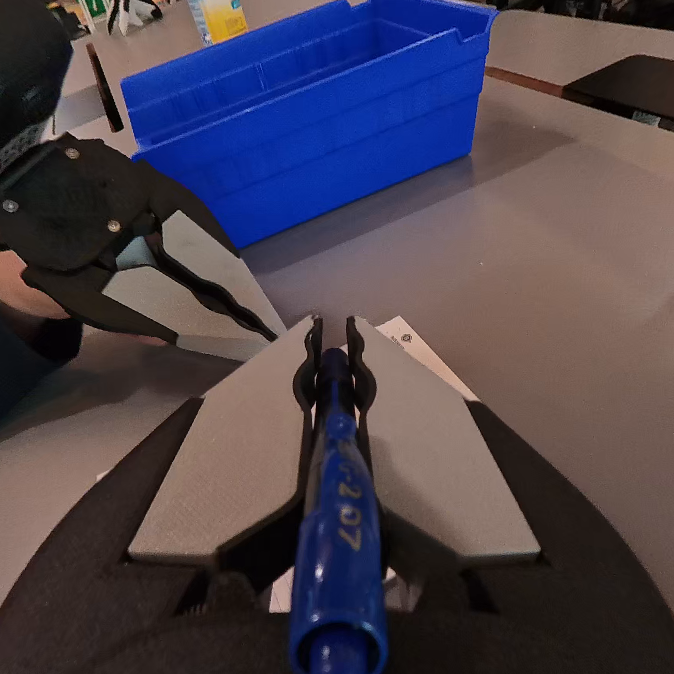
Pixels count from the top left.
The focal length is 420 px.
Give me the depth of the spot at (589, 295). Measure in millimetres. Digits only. 253
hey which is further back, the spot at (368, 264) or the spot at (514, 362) spot at (368, 264)
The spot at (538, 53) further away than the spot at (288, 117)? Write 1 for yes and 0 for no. 1
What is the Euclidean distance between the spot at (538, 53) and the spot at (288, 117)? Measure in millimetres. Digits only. 392
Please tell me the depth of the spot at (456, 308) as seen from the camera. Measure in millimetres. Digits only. 269
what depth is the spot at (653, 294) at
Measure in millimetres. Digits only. 244
